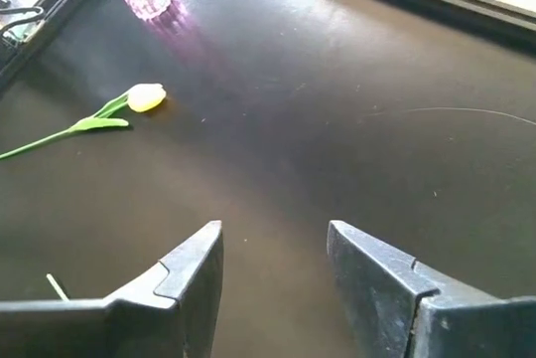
**Across, is the yellow tulip bigger than 20 mm? (Y/N)**
Y

**Range to the yellow tulip? Reply in plain English.**
425 mm from the camera.

